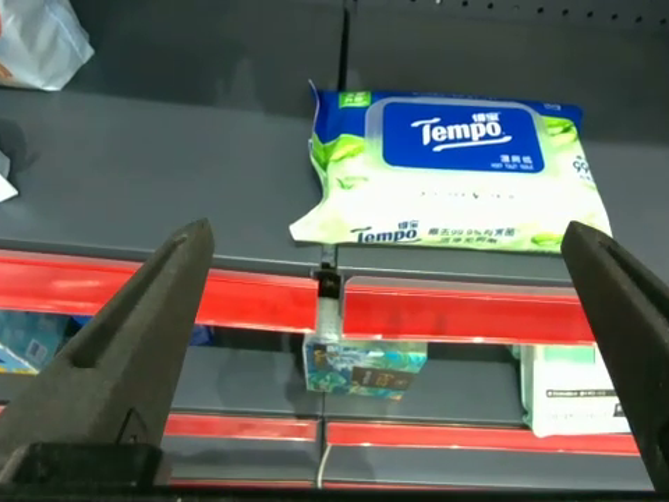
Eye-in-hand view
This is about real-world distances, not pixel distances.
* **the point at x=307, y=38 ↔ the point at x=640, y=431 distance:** 40.8 cm
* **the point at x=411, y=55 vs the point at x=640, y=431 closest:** The point at x=640, y=431
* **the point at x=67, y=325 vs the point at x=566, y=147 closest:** The point at x=566, y=147
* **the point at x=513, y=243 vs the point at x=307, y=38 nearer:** The point at x=513, y=243
